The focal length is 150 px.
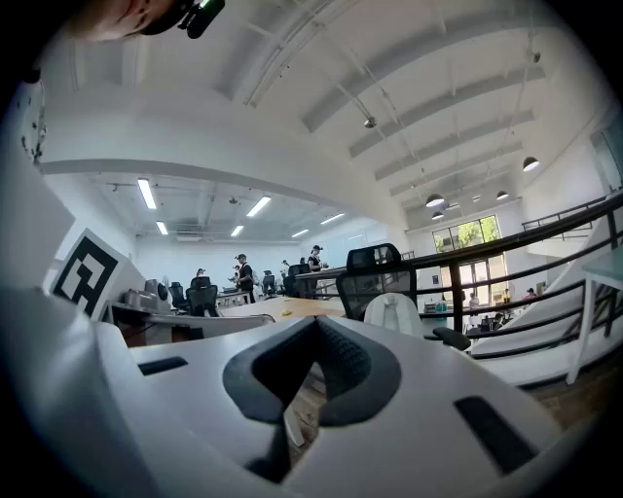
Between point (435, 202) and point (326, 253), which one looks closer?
point (435, 202)

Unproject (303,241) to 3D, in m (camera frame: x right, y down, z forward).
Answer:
(-0.427, -0.156, 5.949)

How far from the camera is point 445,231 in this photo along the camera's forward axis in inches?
178.72

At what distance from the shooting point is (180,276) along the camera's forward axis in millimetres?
4060

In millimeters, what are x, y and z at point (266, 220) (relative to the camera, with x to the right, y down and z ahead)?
(-1855, -987, 5545)

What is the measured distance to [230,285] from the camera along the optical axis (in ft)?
16.449

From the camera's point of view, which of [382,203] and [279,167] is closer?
[279,167]

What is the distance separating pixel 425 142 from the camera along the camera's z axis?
109.77 inches

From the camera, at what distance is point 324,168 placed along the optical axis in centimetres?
255.6

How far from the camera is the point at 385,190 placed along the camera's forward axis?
4.896m

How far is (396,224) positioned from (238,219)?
19.418ft

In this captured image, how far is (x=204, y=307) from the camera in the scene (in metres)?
1.871

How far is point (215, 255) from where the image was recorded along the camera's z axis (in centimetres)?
503.3

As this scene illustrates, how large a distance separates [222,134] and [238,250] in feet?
16.044

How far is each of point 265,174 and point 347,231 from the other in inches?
164.25

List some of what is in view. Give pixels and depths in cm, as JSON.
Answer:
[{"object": "backpack", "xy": [394, 312], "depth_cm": 63.2}]

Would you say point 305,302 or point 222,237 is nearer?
point 305,302

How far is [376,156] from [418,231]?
140.08 inches
